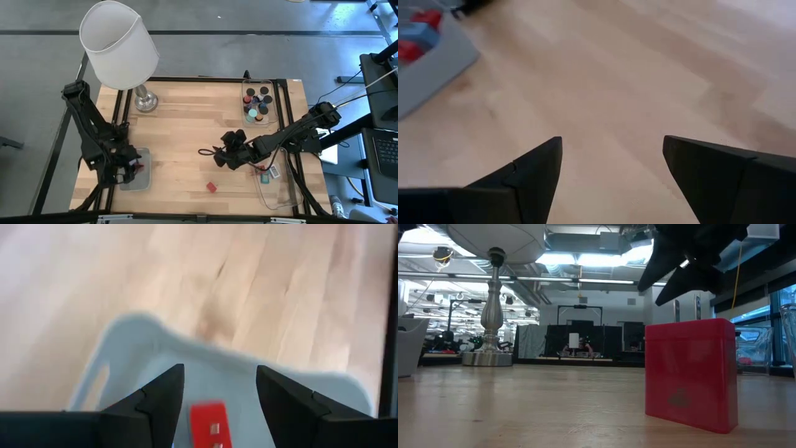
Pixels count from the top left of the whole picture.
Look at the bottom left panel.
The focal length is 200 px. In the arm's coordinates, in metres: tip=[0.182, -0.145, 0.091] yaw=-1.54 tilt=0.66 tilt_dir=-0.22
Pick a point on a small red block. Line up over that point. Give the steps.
Small red block: at (208, 422)
Spot straight below the gripper: (192, 385)
Gap right in the picture ≈ 0.005 m
Gap up in the picture ≈ -0.031 m
Picture right, in the arm's axes = (cos(yaw), sin(yaw)) = (cos(-1.54), sin(-1.54)) = (0.031, -1.000)
Picture up, in the arm's axes = (-sin(yaw), cos(yaw)) = (1.000, 0.031)
Move = gap right × picture right + gap up × picture up = 0.005 × (0.031, -1.000) + (-0.031) × (1.000, 0.031) = (-0.031, -0.006) m
Target = tip + move = (0.182, -0.145) + (-0.031, -0.006) = (0.151, -0.151) m
Distance to move = √((-0.031)² + (-0.006)²) = 0.032 m
Lined up before the move (within 0.02 m)? 0.032 ≥ 0.02, so no
